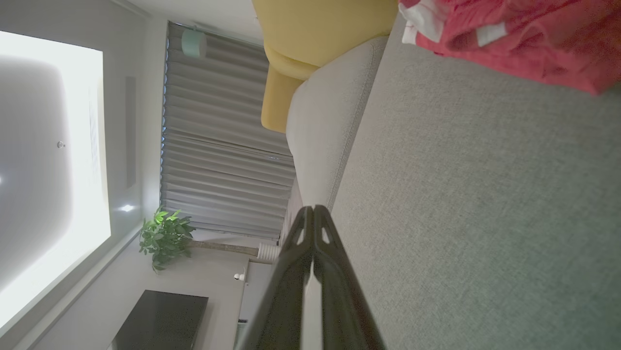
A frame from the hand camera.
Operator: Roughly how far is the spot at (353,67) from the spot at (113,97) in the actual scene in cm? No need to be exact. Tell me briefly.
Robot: My estimate is 331 centimetres.
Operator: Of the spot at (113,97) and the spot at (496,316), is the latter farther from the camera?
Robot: no
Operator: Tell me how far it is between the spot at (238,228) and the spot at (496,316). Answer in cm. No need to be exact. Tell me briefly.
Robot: They're about 431 centimetres apart.
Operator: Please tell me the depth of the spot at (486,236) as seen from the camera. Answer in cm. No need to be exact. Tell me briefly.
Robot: Looks like 13 centimetres.
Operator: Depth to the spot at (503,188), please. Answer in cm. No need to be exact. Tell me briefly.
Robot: That's 13 centimetres.
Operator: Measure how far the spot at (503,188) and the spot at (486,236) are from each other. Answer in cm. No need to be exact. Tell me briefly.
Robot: Roughly 3 centimetres in a straight line.
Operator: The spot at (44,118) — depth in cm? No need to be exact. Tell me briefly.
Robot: About 201 centimetres from the camera.
